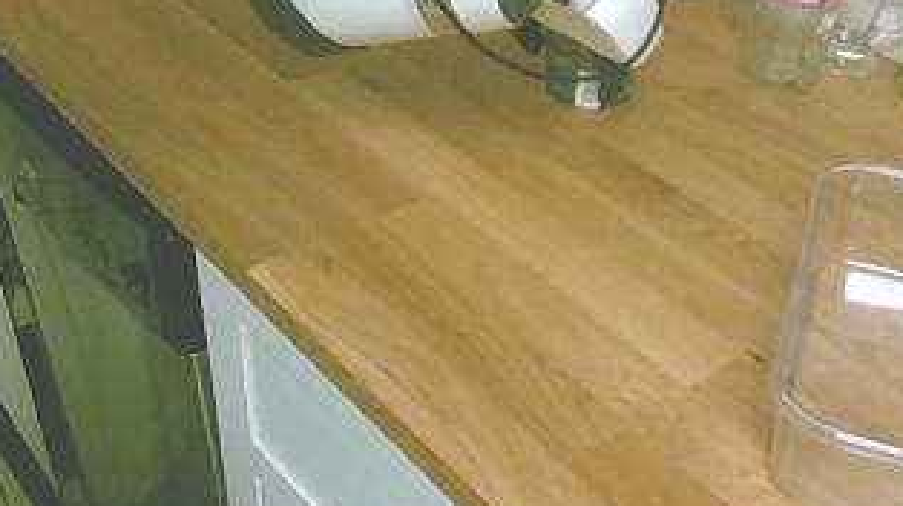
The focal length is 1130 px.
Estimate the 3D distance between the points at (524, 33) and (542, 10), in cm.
10.0
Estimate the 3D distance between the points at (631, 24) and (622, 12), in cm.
1.3
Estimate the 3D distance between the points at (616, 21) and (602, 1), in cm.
1.6
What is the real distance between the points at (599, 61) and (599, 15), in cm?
10.9
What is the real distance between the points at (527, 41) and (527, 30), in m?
0.012
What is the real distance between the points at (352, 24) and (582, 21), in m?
0.186
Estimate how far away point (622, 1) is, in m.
0.746
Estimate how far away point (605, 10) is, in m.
0.742
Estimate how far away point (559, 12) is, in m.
0.798
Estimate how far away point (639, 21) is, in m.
0.763
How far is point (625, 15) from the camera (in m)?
0.750
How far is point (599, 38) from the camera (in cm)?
79.0
